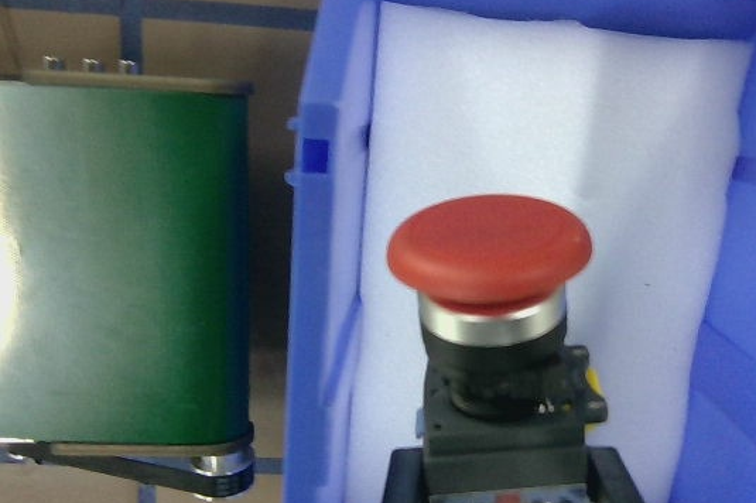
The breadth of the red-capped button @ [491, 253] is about 4.3 cm.
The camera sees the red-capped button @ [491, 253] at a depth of 13.3 cm.
